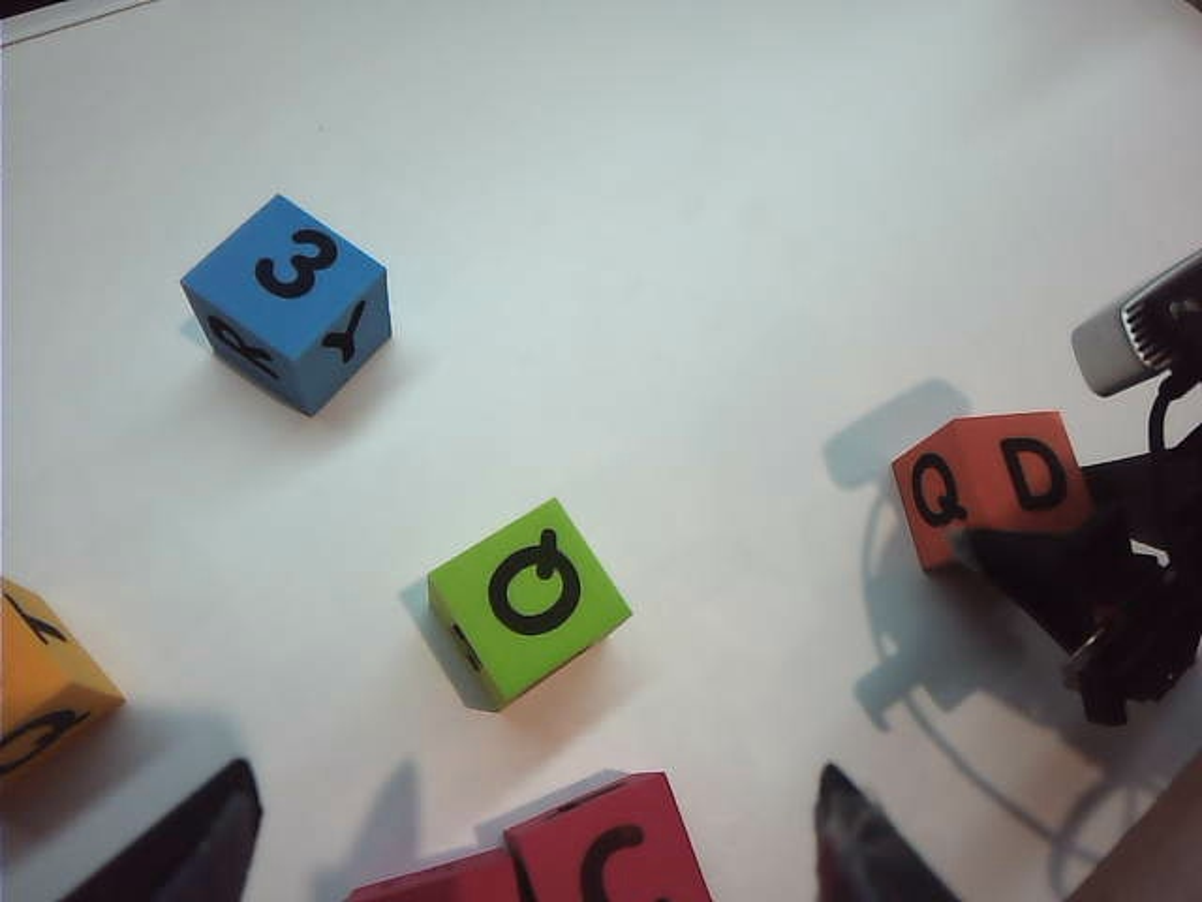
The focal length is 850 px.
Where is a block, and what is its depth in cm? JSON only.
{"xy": [290, 301], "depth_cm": 30.7}
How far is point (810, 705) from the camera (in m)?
0.344
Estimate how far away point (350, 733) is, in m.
0.307
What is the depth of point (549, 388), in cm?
37.0
